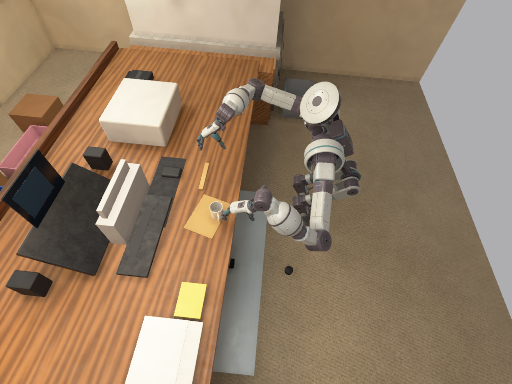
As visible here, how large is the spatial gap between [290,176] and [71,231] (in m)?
2.038

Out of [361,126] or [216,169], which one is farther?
[361,126]

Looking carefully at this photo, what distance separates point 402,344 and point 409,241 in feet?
2.981

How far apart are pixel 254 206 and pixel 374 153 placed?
8.006ft

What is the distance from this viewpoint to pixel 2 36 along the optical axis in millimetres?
3396

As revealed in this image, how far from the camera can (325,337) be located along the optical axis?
2.173 meters

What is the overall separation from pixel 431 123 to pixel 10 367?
440.6 cm

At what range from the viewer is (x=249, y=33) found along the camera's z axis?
2929 mm

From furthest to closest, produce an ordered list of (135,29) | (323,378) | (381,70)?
(381,70) → (135,29) → (323,378)

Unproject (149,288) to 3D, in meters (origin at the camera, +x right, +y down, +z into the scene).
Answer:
(-0.592, 0.537, 1.601)

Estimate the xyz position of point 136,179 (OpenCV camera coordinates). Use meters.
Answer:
(-0.733, -0.077, 1.768)

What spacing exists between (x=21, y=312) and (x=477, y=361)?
9.812ft

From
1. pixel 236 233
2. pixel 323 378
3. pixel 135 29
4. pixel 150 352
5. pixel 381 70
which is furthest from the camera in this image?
pixel 381 70

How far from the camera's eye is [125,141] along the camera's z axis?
86.19 inches

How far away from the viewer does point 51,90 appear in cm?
367.5

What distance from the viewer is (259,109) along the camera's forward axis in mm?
3300

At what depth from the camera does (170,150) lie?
2.193 m

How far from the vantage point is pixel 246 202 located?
4.606 ft

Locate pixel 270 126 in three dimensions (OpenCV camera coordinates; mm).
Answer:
(175, -789, 3471)

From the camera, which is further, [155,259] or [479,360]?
[479,360]

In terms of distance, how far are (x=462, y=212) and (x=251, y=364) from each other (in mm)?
2475

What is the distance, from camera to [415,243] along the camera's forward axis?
2658 millimetres
